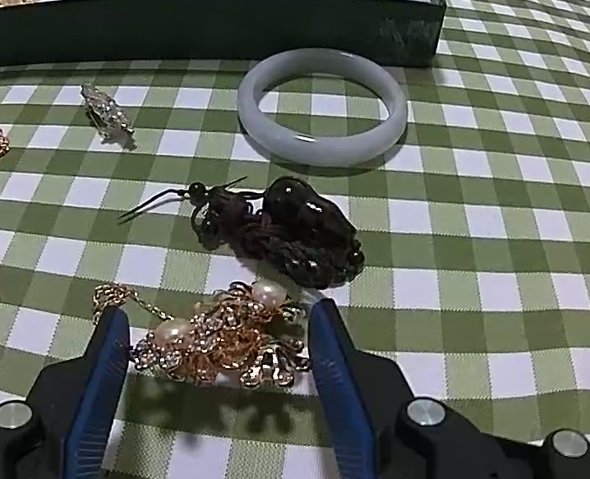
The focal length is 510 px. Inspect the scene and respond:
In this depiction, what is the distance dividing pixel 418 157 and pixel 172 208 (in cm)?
9.4

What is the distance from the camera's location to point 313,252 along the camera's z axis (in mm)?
148

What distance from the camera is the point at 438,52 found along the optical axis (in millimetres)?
234

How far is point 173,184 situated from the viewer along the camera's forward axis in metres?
0.174

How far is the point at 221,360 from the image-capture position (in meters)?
0.116

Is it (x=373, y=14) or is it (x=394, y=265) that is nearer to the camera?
(x=394, y=265)

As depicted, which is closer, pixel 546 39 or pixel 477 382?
pixel 477 382

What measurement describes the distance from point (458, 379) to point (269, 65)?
14.4 centimetres

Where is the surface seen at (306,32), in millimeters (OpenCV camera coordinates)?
(7, -90, 208)

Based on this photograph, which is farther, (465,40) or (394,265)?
(465,40)

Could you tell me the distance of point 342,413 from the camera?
0.089 meters

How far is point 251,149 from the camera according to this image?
0.186 metres

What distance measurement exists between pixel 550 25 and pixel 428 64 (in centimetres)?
12.0

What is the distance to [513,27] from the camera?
0.850ft

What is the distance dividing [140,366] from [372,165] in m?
0.108

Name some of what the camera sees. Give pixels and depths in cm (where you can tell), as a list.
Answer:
- tray (149, 34): 20.8 cm
- brooch (108, 116): 18.5 cm
- corded pendant (288, 235): 15.0 cm
- bangle (323, 117)
- pearl necklace (231, 342)

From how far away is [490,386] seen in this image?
133mm

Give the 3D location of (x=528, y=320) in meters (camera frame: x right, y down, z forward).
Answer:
(0.074, 0.026, 0.146)
